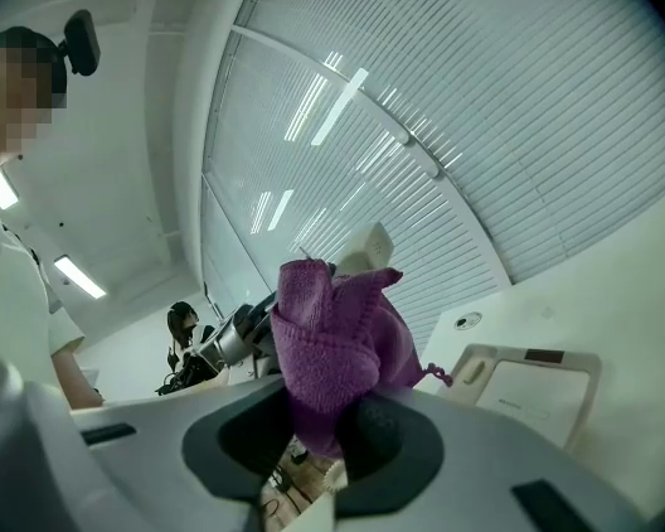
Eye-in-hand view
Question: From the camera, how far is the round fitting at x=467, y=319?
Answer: 39.7 cm.

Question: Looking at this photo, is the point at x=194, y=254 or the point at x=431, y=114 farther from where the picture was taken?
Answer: The point at x=194, y=254.

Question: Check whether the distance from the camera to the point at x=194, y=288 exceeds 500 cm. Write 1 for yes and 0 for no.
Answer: 0

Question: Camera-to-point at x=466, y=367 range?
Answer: 27.1 cm.

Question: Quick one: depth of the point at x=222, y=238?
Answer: 145.1 cm.

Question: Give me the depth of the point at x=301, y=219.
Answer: 77.8 cm.

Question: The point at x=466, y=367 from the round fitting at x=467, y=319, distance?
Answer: 16.0 cm.

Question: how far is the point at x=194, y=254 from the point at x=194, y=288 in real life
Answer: 130.9 cm.

